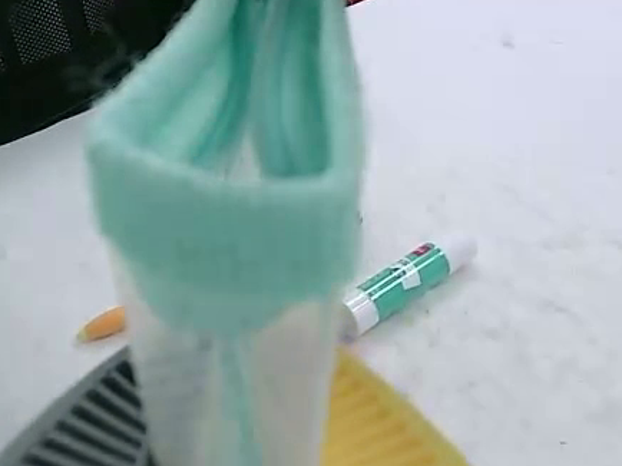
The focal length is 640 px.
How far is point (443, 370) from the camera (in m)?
0.282
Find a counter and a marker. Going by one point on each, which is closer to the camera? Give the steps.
Counter: pixel (578, 132), depth ≈ 40.8 cm
Marker: pixel (406, 277), depth ≈ 30.8 cm
Compare the depths: 30.8 < 40.8
Closer to the camera: marker
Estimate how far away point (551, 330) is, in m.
0.293
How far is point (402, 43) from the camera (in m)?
0.527
